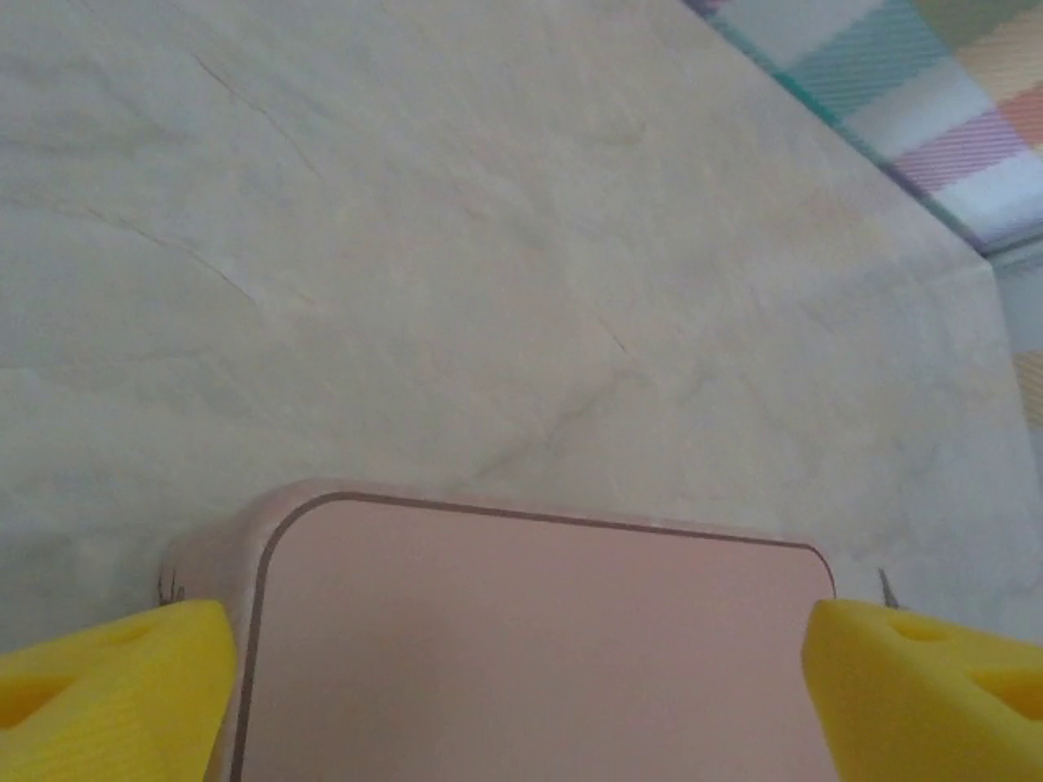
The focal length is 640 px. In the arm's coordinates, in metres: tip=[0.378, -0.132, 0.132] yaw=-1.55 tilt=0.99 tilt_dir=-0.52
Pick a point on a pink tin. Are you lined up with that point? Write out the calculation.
Pink tin: at (538, 650)
Spot straight below the gripper: (418, 632)
Offset right in the image ≈ 0.027 m
Offset up in the image ≈ -0.004 m
Image right, in the arm's axes = (cos(yaw), sin(yaw)) = (cos(-1.55), sin(-1.55)) = (0.021, -1.000)
Image up, in the arm's axes = (-sin(yaw), cos(yaw)) = (1.000, 0.021)
Move = offset right · image right + offset up · image up = 0.027 · (0.021, -1.000) + (-0.004) · (1.000, 0.021) = (-0.003, -0.027) m
Goal = tip + move = (0.378, -0.132) + (-0.003, -0.027) = (0.375, -0.159) m
Distance to move = √((-0.003)² + (-0.027)²) = 0.027 m
Lined up (within 0.02 m)? 0.027 ≥ 0.02, so no
